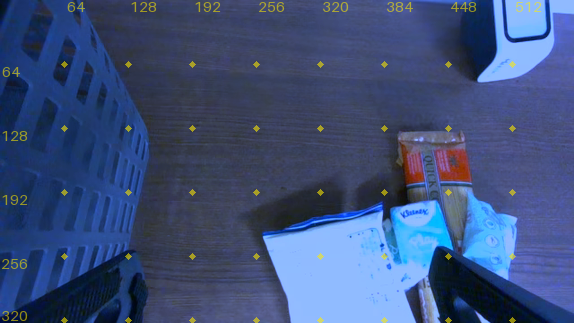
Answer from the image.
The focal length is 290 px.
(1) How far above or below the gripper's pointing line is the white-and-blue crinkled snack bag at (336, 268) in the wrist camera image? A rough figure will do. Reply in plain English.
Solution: Should be 0.17 m down.
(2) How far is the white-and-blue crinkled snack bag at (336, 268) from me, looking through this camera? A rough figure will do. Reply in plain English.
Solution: About 0.31 m.
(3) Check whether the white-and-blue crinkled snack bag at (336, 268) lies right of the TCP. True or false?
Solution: true
